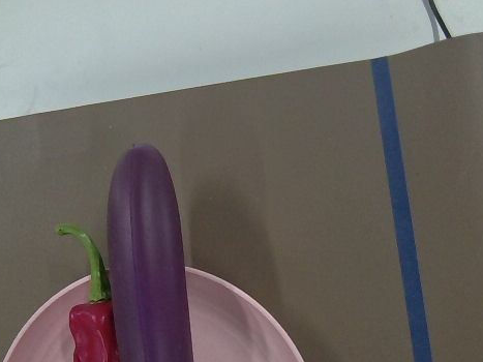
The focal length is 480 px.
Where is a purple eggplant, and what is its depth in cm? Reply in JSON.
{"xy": [146, 251], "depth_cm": 24.5}
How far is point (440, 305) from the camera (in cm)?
28.6
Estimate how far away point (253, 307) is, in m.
0.276
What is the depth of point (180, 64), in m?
0.432
